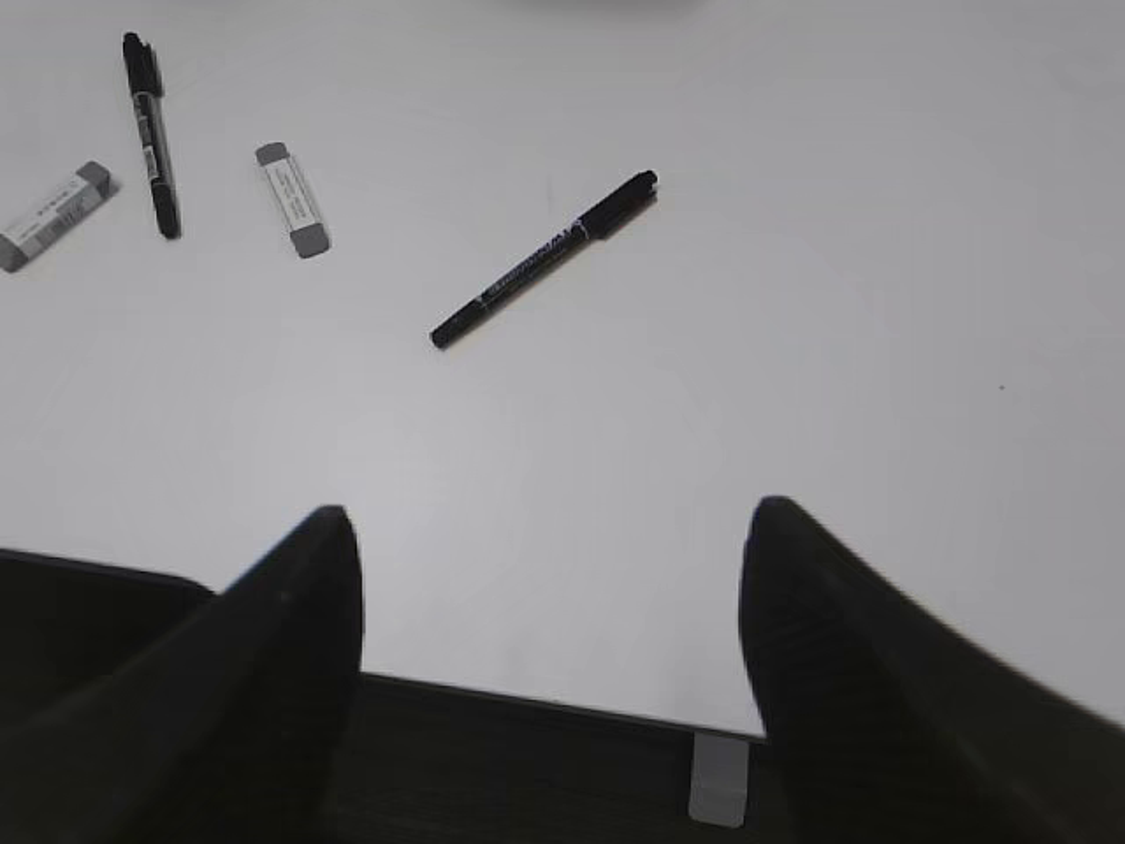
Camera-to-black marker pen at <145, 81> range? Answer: 0.446 m
